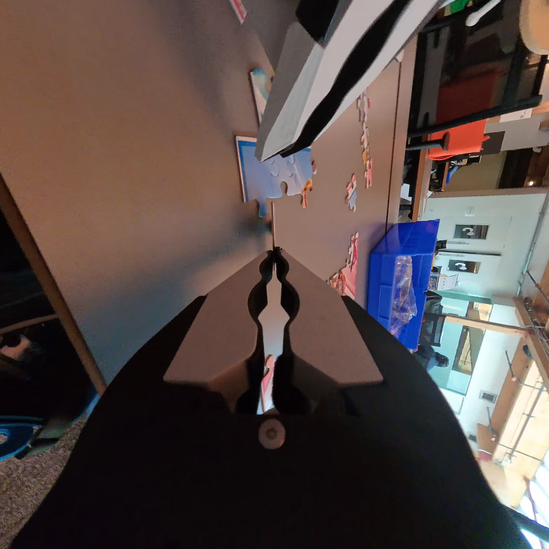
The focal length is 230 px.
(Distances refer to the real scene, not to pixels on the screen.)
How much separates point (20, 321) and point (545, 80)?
6813mm

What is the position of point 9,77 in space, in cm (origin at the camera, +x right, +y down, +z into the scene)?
(-7.6, -5.6, 6.6)

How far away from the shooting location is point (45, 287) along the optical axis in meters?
0.079

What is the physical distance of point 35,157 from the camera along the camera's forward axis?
0.072 m

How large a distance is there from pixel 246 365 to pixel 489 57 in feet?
5.302

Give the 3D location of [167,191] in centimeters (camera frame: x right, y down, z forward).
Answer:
(-5.0, -3.9, 10.8)

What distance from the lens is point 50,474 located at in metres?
0.688

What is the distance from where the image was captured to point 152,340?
0.246ft

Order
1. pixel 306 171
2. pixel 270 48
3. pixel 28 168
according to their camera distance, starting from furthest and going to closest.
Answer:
1. pixel 306 171
2. pixel 270 48
3. pixel 28 168

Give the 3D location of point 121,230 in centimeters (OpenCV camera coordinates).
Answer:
(-6.3, -1.8, 9.5)

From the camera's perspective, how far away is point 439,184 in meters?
3.353

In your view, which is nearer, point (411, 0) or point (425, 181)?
point (411, 0)

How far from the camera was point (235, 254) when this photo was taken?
0.493 feet

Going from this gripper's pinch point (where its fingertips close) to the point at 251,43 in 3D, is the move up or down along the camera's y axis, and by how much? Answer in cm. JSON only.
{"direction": "up", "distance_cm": 12.2}

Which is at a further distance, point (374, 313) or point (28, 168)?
point (374, 313)

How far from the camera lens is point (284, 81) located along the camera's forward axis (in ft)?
0.308

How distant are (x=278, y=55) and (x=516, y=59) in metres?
1.464

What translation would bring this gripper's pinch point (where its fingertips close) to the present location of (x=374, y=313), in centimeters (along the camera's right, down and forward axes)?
(21.0, 9.8, 33.2)

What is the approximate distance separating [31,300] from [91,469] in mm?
529

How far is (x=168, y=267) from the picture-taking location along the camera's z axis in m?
0.114

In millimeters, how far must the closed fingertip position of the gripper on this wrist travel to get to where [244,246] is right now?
22

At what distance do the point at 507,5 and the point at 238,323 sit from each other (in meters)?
1.666

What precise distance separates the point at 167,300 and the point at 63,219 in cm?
5.3

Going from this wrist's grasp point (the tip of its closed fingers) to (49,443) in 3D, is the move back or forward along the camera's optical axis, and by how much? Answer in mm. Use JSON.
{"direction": "forward", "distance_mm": 284}

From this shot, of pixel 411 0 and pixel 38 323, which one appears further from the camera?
pixel 38 323

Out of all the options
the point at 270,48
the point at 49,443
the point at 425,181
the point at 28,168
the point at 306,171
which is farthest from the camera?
the point at 425,181

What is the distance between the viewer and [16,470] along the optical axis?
2.052ft
